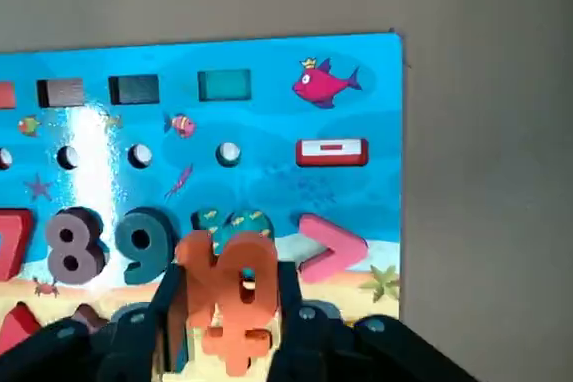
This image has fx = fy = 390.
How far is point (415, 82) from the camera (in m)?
0.17
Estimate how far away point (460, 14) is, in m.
0.17
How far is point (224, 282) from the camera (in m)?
0.15
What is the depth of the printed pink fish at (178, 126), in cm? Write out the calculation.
Physical size ≈ 1.5 cm
Edge pixels: (164, 126), (195, 126)
Size in the image = 195 - 164 = 31 px
Distance from the camera = focal length · physical size / size in the image = 390 · 1.5 / 31 = 18.9 cm
